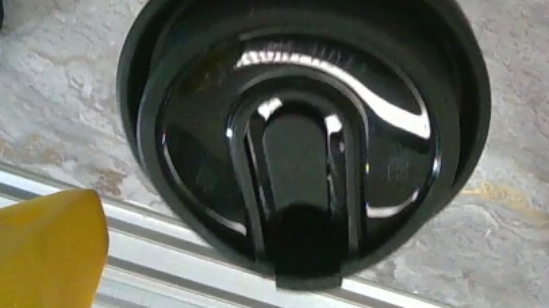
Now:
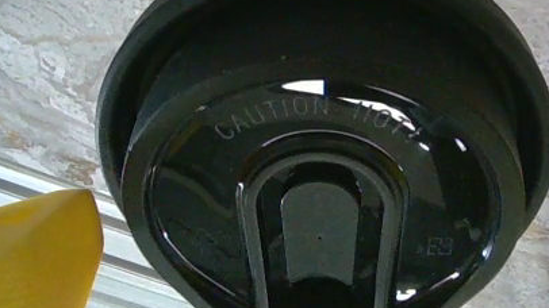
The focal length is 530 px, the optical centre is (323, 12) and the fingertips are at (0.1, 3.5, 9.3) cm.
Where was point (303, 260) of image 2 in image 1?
[284, 180]
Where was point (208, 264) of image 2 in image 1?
[212, 200]
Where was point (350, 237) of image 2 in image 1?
[322, 164]
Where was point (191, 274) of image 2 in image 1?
[200, 212]
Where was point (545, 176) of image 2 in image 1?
[484, 114]
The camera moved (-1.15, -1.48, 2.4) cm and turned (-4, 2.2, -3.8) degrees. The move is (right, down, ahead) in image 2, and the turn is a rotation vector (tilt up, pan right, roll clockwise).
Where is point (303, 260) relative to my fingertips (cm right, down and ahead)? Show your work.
Same point in image 1: (284, 180)
Lens distortion: small
Without the rotation = (284, 180) rotated by (4, -2.2, 3.8) degrees = (255, 137)
Shift in y = 137 − 260 = -123 px
Pixels from centre = 137 − 12 = 125 px
Depth = (focal length × move down − pixels from centre × move ahead) / shift = (530 × (-1.48) − 125 × 2.4) / (-123) = (-784.4 − 300) / (-123) = -1084.4 / (-123) = 8.8 cm
Right of the camera = (x − centre x) × depth / focal length = (303 − 323) × 8.8 / 530 = -0.3 cm
Down from the camera = (y − centre y) × depth / focal length = (260 − 12) × 8.8 / 530 = 4.1 cm
Offset = (right, down, depth) − fingertips = (-0.3, 4.1, 8.8) − (0.1, 3.5, 9.3) = (-0.4, 0.6, -0.5) cm
Between the fingers? yes
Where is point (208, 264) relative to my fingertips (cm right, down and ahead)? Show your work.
Same point in image 1: (212, 200)
Lens distortion: small
Without the rotation = (212, 200) rotated by (4, -2.2, 3.8) degrees = (182, 153)
Shift in y = 153 − 264 = -111 px
Pixels from centre = 153 − 12 = 141 px
Depth = (focal length × move down − pixels from centre × move ahead) / shift = (530 × (-1.48) − 141 × 2.4) / (-111) = (-784.4 − 338.4) / (-111) = -1122.8 / (-111) = 10.1 cm
Right of the camera = (x − centre x) × depth / focal length = (208 − 323) × 10.1 / 530 = -2.2 cm
Down from the camera = (y − centre y) × depth / focal length = (264 − 12) × 10.1 / 530 = 4.8 cm
Offset = (right, down, depth) − fingertips = (-2.2, 4.8, 10.1) − (0.1, 3.5, 9.3) = (-2.3, 1.3, 0.8) cm
Between the fingers? maybe
